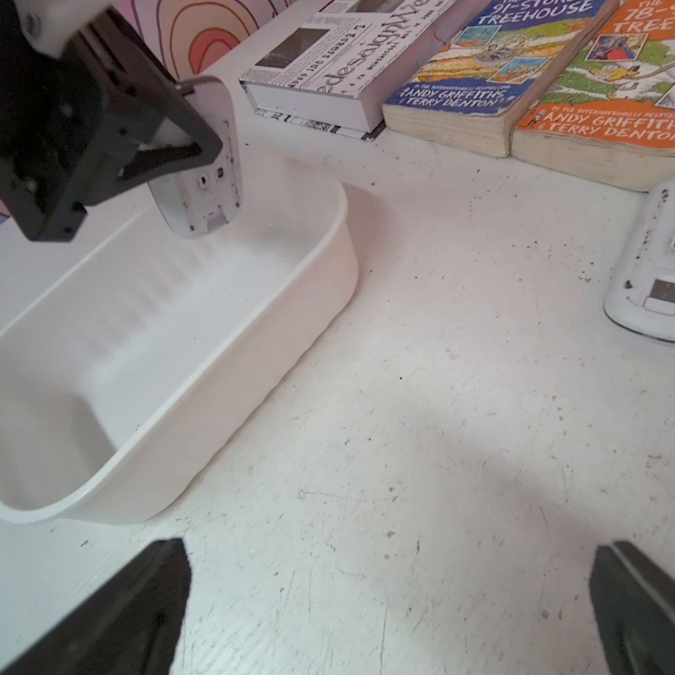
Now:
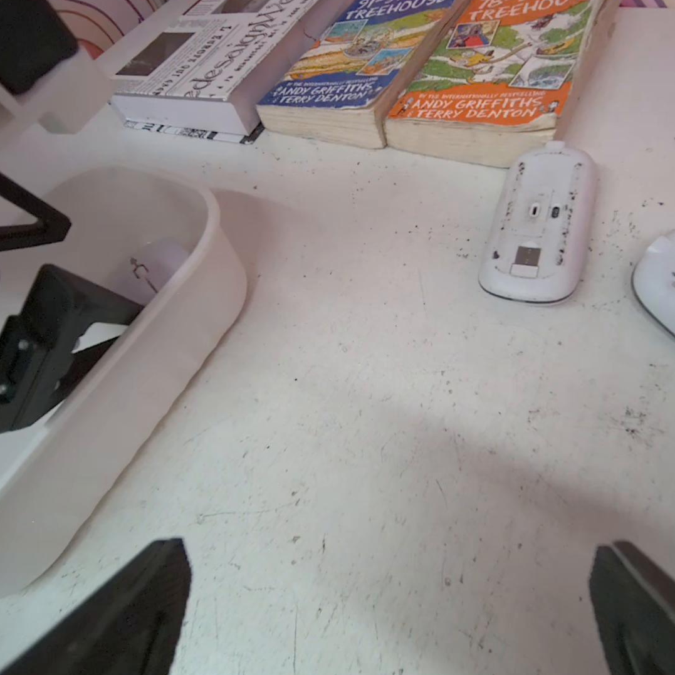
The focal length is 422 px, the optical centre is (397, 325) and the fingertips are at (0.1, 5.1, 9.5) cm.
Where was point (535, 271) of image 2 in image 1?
[673, 308]
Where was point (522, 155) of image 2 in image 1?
[665, 181]
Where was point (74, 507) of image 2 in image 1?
[191, 456]
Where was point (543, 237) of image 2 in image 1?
out of view
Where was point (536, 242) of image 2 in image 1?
out of view
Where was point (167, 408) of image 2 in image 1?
[277, 380]
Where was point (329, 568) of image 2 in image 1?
[422, 571]
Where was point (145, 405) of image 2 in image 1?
[260, 373]
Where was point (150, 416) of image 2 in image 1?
[264, 385]
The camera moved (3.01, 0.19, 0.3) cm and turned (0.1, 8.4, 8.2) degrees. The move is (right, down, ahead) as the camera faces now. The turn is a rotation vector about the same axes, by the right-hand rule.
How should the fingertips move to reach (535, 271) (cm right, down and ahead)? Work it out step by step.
Match in image 1: (673, 308)
Lens distortion: small
Corrected for the turn = (673, 308) rotated by (-0.1, -8.4, -8.2) degrees = (587, 278)
Parallax in x = 587 - 535 = 52 px
Pixels from centre = 587 - 397 = 190 px
Depth = (focal length × move right - pixels from centre × move ahead) / parallax = (422 × 3.01 - 190 × 0.3) / 52 = (1270.22 - 57) / 52 = 1213.22 / 52 = 23.3 cm
Right of the camera ≈ 7.6 cm
Down from the camera ≈ -2.8 cm
Offset = (right, down, depth) - fingertips = (7.6, -2.8, 23.3) - (0.1, 5.1, 9.5) = (7.5, -7.9, 13.8) cm
Between the fingers? no
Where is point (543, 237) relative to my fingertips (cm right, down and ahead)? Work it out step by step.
Match in image 1: out of view, so can't triangulate
Depth ≈ 24.0 cm
Right of the camera ≈ 8.3 cm
Down from the camera ≈ -4.7 cm
Offset = (right, down, depth) - fingertips = (8.3, -4.7, 24.0) - (0.1, 5.1, 9.5) = (8.2, -9.8, 14.5) cm
Between the fingers? no
